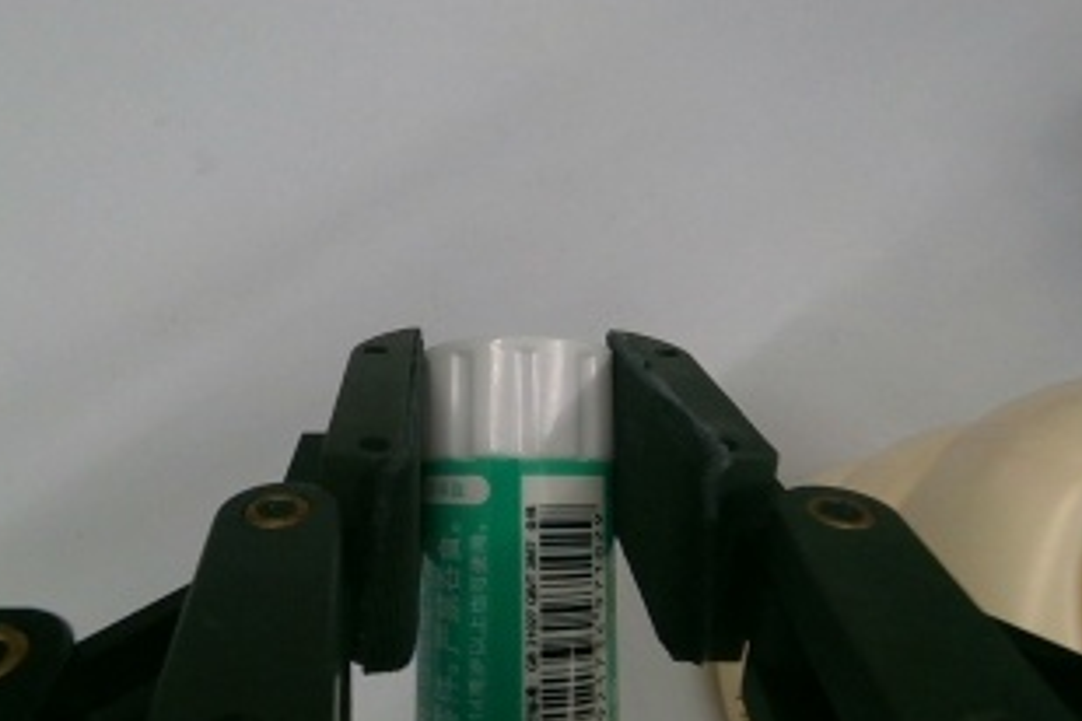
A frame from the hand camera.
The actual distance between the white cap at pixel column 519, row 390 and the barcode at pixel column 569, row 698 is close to 34 millimetres.
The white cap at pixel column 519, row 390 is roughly 14 millimetres across.
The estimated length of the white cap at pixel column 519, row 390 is 22 millimetres.
